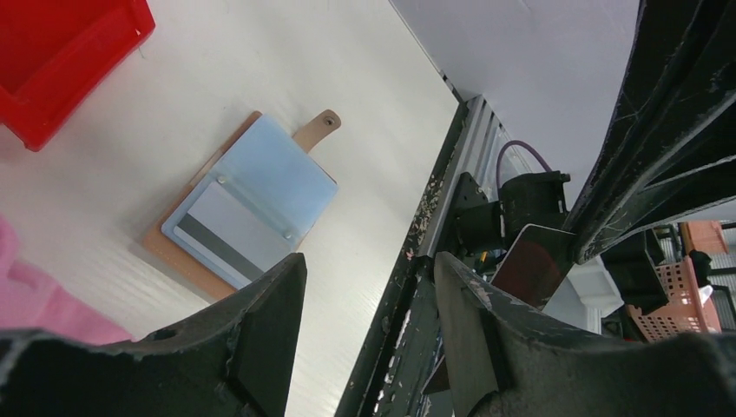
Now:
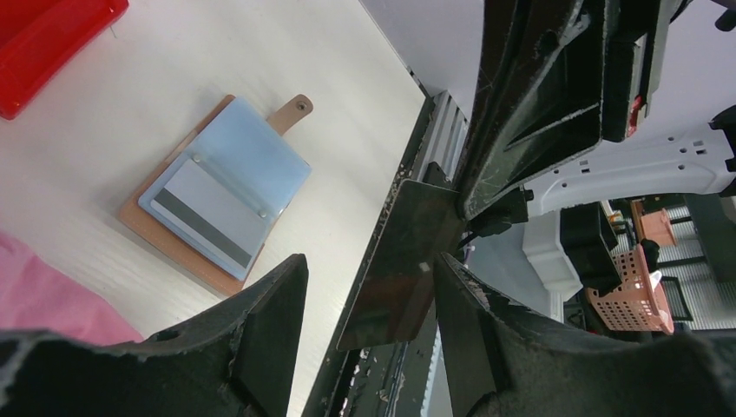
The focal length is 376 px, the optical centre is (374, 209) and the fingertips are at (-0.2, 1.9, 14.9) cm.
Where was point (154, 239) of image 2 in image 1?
[177, 266]
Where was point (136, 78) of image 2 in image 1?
[163, 99]
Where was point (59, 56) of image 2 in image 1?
[85, 84]
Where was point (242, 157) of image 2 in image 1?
[267, 177]
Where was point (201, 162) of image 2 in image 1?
[226, 183]
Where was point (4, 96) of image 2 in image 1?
[28, 129]
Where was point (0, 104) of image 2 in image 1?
[26, 137]
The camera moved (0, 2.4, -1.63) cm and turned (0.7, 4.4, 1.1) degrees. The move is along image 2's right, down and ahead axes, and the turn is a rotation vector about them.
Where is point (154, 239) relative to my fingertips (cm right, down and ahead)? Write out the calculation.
Same point in image 1: (177, 266)
Lens distortion: small
Corrected for the turn = (177, 266) rotated by (-0.7, -4.4, -1.1) degrees = (139, 278)
Shift in y = 278 - 239 = 39 px
Pixels from centre = 278 - 209 = 69 px
Depth = (focal length · move down - pixels from centre · move ahead) / shift = (376 · 2.4 - 69 · (-1.63)) / 39 = (902.4 - (-112.47)) / 39 = 1014.87 / 39 = 26.0 cm
Right of the camera ≈ -15.4 cm
Down from the camera ≈ 2.1 cm
From the fingertips = (right, down, depth) - fingertips = (-15.4, 2.1, 26.0) - (-0.2, 1.9, 14.9) = (-15.2, 0.2, 11.1) cm
Between the fingers? no
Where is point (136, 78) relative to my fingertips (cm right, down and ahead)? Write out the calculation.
Same point in image 1: (163, 99)
Lens distortion: small
Corrected for the turn = (163, 99) rotated by (-0.7, -4.4, -1.1) degrees = (122, 103)
Shift in y = 103 - 78 = 25 px
Pixels from centre = 103 - 209 = -106 px
Depth = (focal length · move down - pixels from centre · move ahead) / shift = (376 · 2.4 - (-106) · (-1.63)) / 25 = (902.4 - 172.78) / 25 = 729.62 / 25 = 29.2 cm
Right of the camera ≈ -18.7 cm
Down from the camera ≈ -10.3 cm
From the fingertips = (right, down, depth) - fingertips = (-18.7, -10.3, 29.2) - (-0.2, 1.9, 14.9) = (-18.5, -12.2, 14.3) cm
Between the fingers? no
